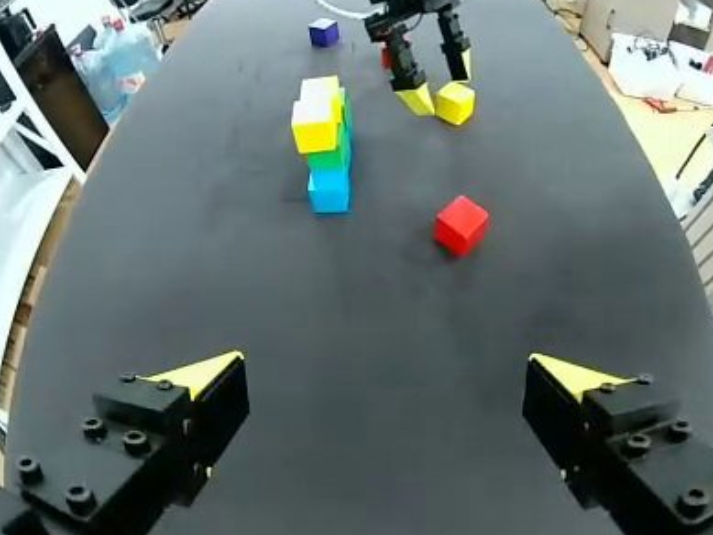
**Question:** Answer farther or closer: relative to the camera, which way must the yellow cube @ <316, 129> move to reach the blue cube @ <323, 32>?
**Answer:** farther

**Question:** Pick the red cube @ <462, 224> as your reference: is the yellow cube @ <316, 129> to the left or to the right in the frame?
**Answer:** left

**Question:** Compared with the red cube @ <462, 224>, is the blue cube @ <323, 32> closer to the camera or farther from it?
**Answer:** farther

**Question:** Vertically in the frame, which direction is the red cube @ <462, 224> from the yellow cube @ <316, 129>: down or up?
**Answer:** down

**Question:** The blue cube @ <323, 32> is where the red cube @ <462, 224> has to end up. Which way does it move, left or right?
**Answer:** left

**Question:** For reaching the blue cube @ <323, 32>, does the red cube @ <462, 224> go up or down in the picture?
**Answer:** up

